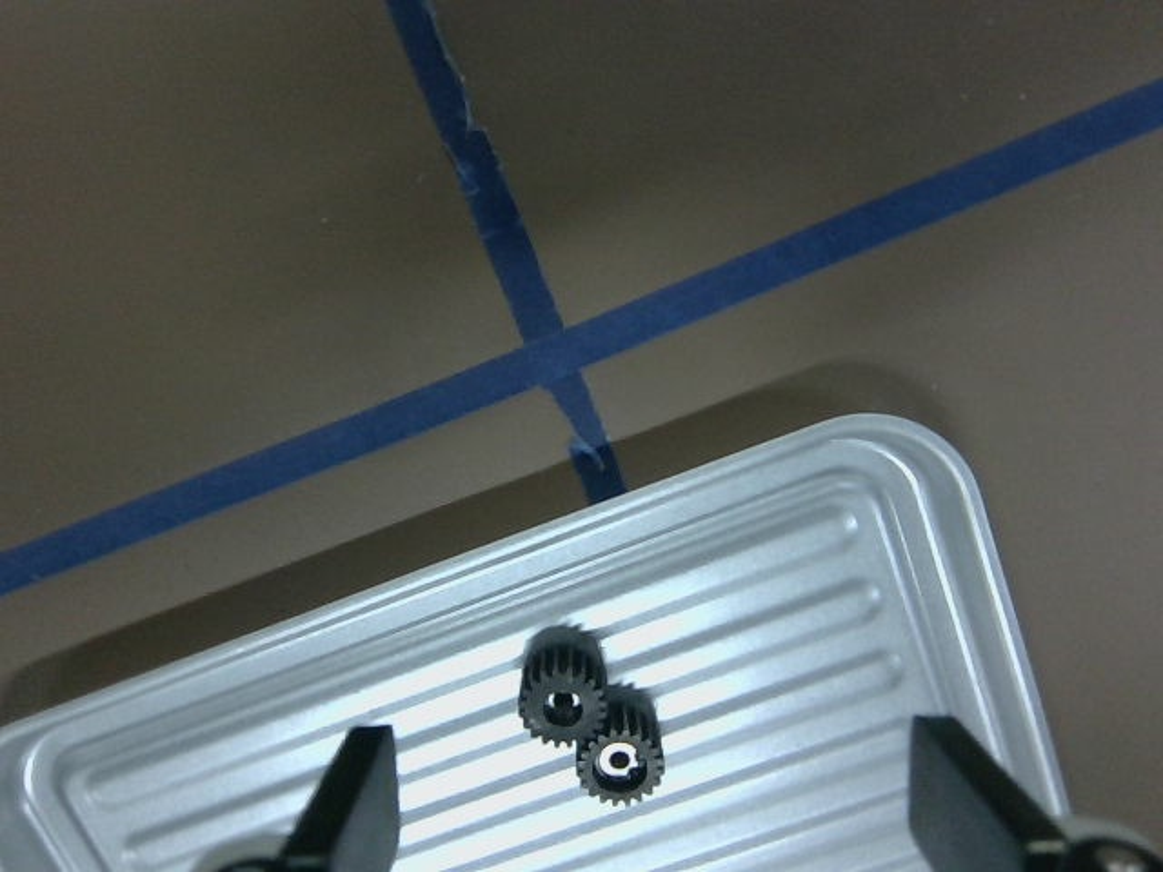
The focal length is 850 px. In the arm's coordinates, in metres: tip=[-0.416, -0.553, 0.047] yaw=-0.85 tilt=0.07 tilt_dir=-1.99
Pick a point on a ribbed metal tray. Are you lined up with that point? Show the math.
Ribbed metal tray: at (802, 591)
Where the gripper would land: (627, 634)
Gap right in the picture ≈ 0.043 m
Gap up in the picture ≈ 0.011 m
Picture right, in the arm's axes = (cos(yaw), sin(yaw)) = (cos(-0.85), sin(-0.85)) = (0.660, -0.751)
Picture up, in the arm's axes = (-sin(yaw), cos(yaw)) = (0.751, 0.660)
Move = gap right · picture right + gap up · picture up = 0.043 · (0.660, -0.751) + 0.011 · (0.751, 0.660) = (0.037, -0.025) m
New position = tip + move = (-0.416, -0.553) + (0.037, -0.025) = (-0.379, -0.578) m
Length of the move = √(0.037² + (-0.025)²) = 0.045 m
Lined up (within 0.02 m)? 0.045 ≥ 0.02, so no
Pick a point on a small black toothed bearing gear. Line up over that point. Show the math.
Small black toothed bearing gear: at (620, 762)
Where the gripper would land: (627, 634)
Gap right in the picture ≈ -0.003 m
Gap up in the picture ≈ -0.029 m
Picture right, in the arm's axes = (cos(yaw), sin(yaw)) = (cos(-0.85), sin(-0.85)) = (0.660, -0.751)
Picture up, in the arm's axes = (-sin(yaw), cos(yaw)) = (0.751, 0.660)
Move = gap right · picture right + gap up · picture up = -0.003 · (0.660, -0.751) + (-0.029) · (0.751, 0.660) = (-0.024, -0.017) m
New position = tip + move = (-0.416, -0.553) + (-0.024, -0.017) = (-0.440, -0.570) m
Length of the move = √((-0.024)² + (-0.017)²) = 0.029 m
Lined up before moving (within 0.02 m)? 0.029 ≥ 0.02, so no
